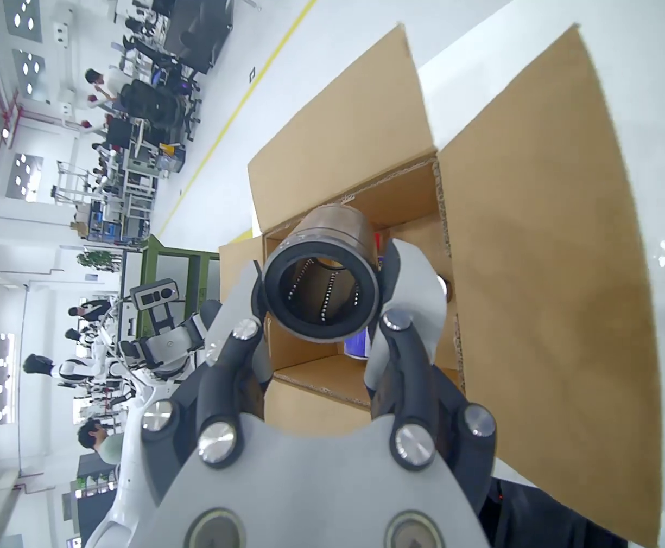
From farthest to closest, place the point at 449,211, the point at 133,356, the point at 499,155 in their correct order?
the point at 133,356 > the point at 449,211 > the point at 499,155

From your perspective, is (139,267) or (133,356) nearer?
(133,356)

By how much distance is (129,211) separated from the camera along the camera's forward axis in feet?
15.34

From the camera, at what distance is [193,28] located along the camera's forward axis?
9.237 feet

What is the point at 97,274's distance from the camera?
16.701 feet

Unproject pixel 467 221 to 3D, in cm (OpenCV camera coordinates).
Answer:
(10.1, -4.0, 19.3)

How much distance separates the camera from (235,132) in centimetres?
263.8

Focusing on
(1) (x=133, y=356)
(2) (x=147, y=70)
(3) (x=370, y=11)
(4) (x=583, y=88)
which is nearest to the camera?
(4) (x=583, y=88)

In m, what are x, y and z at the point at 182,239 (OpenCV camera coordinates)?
(-2.227, -0.515, 3.705)

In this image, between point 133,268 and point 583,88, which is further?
point 133,268

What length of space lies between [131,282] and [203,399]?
196.8 cm

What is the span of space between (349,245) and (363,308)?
2.6 centimetres

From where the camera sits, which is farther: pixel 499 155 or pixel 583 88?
pixel 499 155

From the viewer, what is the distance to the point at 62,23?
3.39m

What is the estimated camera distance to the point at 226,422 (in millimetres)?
61

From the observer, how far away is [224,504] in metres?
0.05

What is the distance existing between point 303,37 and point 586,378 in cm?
256.2

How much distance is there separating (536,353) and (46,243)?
714.0 cm

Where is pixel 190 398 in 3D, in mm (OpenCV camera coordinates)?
(-43, 37, 76)

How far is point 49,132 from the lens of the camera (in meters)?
4.33

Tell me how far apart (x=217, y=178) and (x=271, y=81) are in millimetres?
1251

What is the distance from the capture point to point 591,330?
0.12 meters

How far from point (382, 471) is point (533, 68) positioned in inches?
7.87
